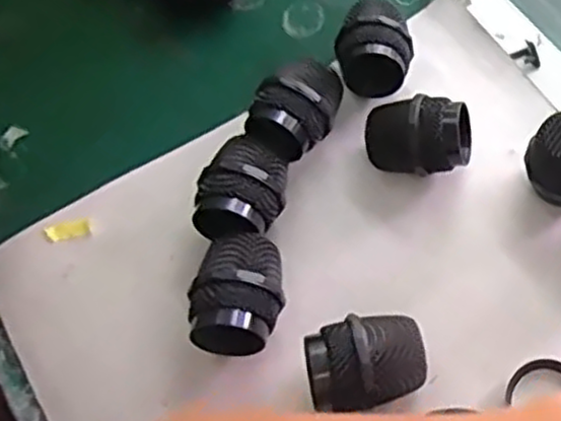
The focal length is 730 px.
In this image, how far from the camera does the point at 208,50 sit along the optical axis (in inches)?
20.72

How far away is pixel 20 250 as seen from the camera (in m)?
0.49

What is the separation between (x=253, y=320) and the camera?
1.334ft

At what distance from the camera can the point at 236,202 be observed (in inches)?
16.83

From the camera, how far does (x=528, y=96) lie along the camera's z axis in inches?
18.09

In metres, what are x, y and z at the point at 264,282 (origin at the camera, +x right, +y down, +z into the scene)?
(-0.005, 0.038, 0.408)

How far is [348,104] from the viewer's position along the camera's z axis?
1.581 ft

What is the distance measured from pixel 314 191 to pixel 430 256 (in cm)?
8.4

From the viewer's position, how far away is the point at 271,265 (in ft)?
1.38

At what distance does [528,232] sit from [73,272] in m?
0.27

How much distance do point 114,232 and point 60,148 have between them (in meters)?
0.08

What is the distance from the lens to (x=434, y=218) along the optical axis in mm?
435

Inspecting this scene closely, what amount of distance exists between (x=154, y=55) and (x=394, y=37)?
168mm

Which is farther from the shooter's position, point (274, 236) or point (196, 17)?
point (196, 17)

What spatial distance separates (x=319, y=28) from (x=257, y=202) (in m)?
0.15

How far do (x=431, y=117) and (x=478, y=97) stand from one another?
0.07 metres

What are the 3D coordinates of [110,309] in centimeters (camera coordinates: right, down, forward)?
(-9.0, 5.5, 45.6)

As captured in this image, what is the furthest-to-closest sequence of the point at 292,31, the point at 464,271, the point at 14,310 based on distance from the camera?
the point at 292,31 > the point at 14,310 > the point at 464,271

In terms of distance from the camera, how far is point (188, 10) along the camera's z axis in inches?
20.85

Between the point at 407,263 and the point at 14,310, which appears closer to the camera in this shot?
the point at 407,263

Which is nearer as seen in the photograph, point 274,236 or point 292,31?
point 274,236

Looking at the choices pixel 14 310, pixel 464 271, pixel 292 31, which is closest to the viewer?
pixel 464 271

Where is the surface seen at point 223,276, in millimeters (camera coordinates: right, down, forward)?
(-26, 34, 406)
